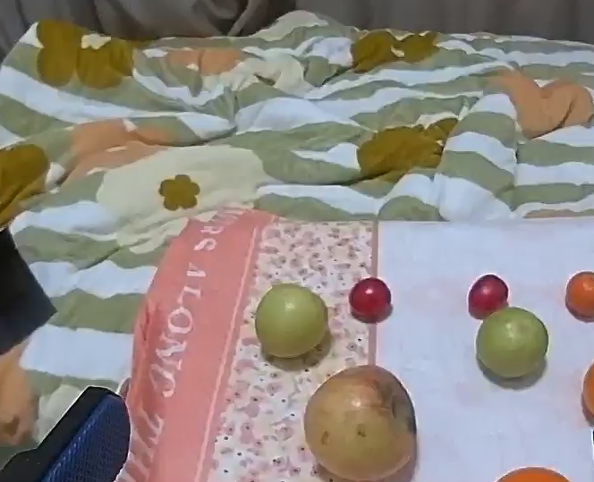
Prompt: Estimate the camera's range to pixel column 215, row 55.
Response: 48 inches.

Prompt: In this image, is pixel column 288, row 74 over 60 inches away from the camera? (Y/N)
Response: N.

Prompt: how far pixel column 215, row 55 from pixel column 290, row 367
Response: 38 inches.

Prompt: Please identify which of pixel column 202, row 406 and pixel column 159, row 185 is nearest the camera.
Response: Pixel column 202, row 406.

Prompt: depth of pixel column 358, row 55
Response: 49 inches.

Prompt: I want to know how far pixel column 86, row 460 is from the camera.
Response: 4 inches.

